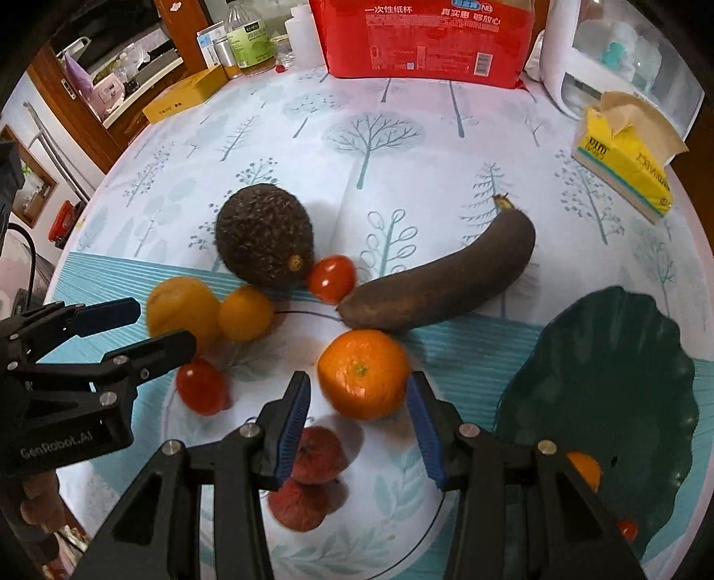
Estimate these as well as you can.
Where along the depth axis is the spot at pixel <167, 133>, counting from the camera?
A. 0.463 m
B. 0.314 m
B
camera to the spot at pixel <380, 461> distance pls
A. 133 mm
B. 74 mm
A
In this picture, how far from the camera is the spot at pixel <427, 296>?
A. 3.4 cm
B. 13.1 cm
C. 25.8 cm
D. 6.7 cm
B
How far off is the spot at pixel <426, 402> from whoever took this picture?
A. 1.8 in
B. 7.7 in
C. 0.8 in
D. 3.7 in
D
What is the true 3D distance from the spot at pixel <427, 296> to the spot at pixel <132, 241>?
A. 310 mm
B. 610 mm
A
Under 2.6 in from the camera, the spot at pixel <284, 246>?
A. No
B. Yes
A
